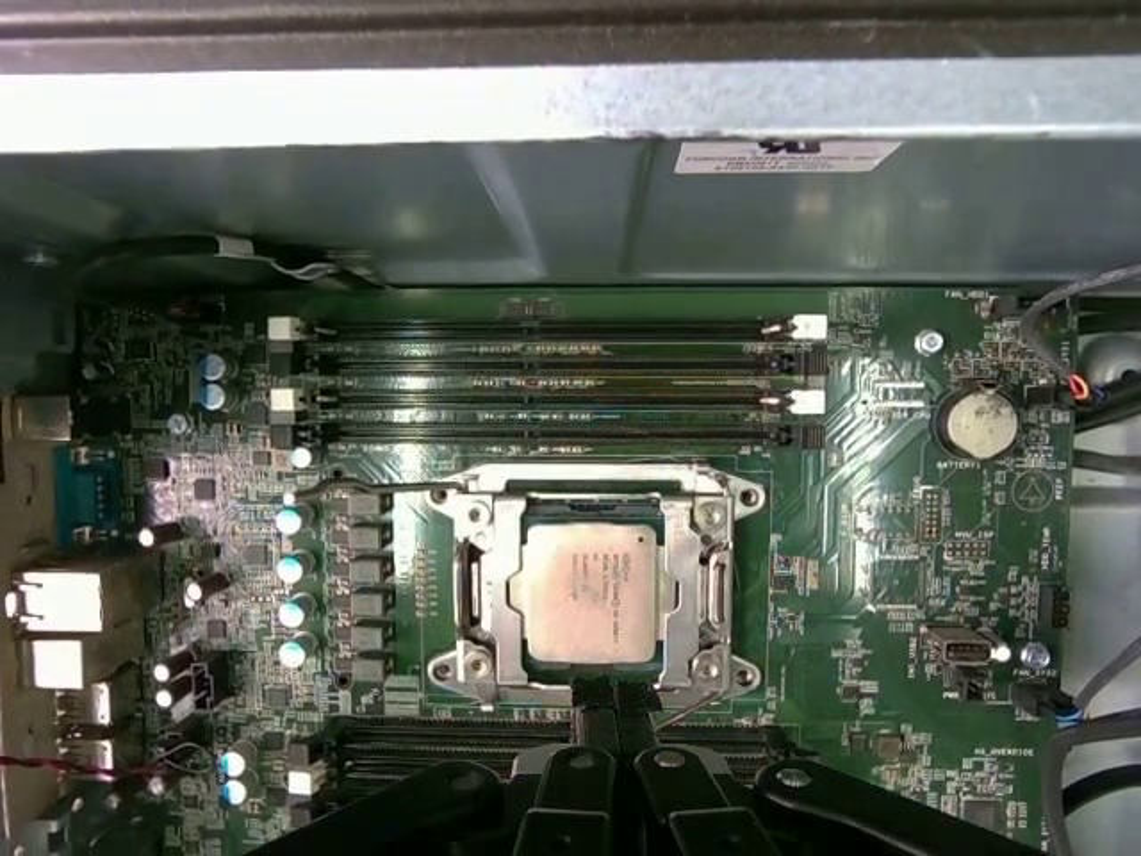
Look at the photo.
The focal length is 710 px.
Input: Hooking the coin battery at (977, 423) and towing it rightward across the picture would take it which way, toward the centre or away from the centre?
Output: away from the centre
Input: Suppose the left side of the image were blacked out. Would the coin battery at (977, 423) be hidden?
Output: no
